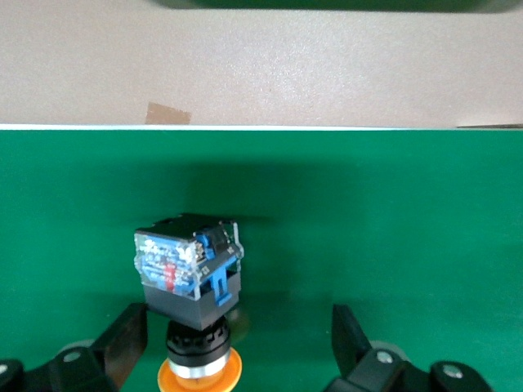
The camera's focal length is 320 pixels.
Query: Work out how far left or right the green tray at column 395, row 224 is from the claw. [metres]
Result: Just about 0.072 m to the right.
